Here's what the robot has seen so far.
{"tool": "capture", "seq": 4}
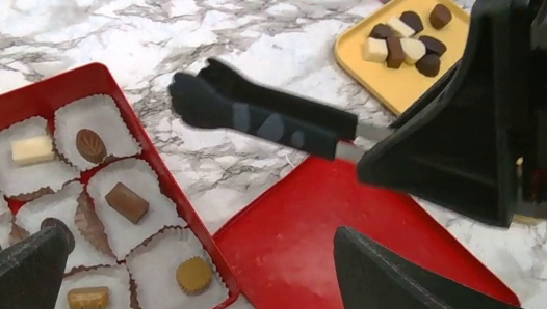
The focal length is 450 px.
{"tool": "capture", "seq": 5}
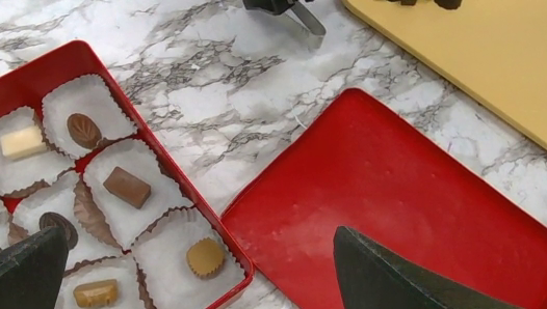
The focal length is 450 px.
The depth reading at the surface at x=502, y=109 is 46.9cm.
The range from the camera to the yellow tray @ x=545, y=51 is 52.4cm.
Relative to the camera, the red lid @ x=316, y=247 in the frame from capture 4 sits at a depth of 43.3cm.
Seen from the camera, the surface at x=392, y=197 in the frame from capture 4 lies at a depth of 48.4cm.
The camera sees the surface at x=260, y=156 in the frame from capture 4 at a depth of 47.0cm.
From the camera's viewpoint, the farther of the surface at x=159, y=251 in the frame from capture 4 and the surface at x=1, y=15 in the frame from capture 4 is the surface at x=1, y=15 in the frame from capture 4.
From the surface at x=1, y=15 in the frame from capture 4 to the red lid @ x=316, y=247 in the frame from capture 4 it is 42.2cm.
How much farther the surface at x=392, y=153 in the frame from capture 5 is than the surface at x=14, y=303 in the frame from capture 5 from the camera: 33.6cm.
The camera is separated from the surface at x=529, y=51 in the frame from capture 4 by 16.4cm.
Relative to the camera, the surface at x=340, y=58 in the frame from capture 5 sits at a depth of 48.1cm.
